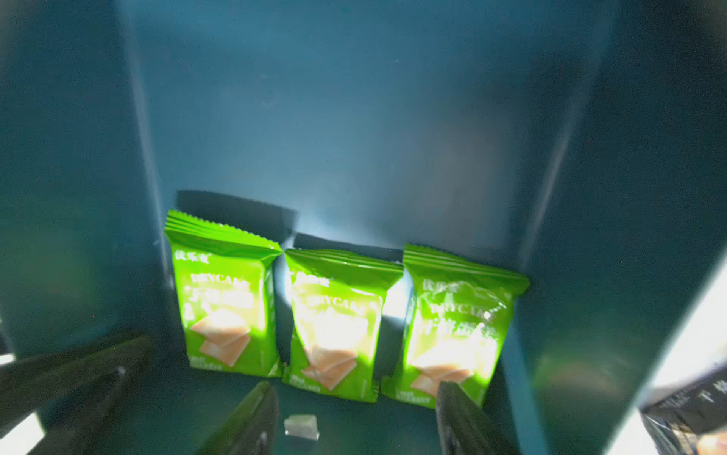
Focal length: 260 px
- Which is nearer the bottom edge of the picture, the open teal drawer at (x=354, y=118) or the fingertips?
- The fingertips are closer to the bottom edge than the open teal drawer at (x=354, y=118).
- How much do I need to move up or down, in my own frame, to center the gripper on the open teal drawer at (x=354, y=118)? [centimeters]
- A correction of 8 cm up.
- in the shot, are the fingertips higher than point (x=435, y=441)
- Yes.
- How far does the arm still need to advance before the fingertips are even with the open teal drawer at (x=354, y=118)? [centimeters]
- It's 5 cm.
